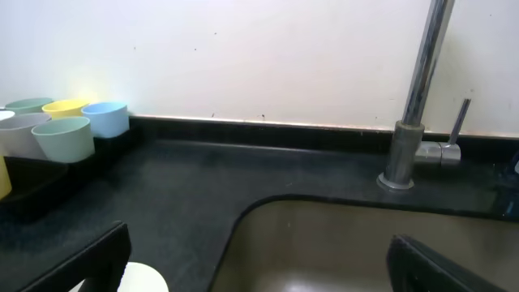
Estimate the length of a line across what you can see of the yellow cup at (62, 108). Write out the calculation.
True span: about 6.8 cm
Opposite edges: (44, 111), (83, 106)
Apparent span = sqrt((83 - 44)^2 + (111 - 106)^2) = 39 px
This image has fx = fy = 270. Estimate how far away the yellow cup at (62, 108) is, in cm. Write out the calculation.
Depth = focal length * true span / apparent span = 270 * 6.8 / 39 = 47.1 cm
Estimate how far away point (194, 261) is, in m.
0.278
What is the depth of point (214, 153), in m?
0.485
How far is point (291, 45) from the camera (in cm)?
42.8
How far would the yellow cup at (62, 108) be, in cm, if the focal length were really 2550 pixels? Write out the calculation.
Depth = focal length * true span / apparent span = 2550 * 6.8 / 39 = 444.6 cm
